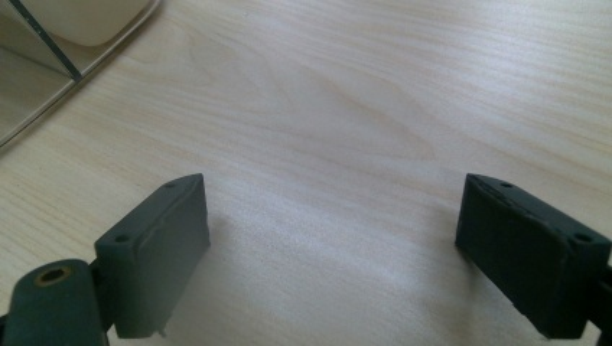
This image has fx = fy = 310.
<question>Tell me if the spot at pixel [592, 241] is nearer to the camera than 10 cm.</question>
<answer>Yes.</answer>
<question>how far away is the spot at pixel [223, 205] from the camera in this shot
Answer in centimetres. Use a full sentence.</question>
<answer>The distance between the camera and the spot at pixel [223, 205] comes out to 14.1 cm.</answer>
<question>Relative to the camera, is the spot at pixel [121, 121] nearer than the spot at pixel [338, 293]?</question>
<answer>No.</answer>
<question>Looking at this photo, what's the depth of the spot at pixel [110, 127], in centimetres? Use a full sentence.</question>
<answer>The distance between the camera and the spot at pixel [110, 127] comes out to 17.1 cm.</answer>
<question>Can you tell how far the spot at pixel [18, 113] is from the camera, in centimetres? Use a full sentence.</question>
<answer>The z-distance from the camera to the spot at pixel [18, 113] is 18.0 cm.</answer>
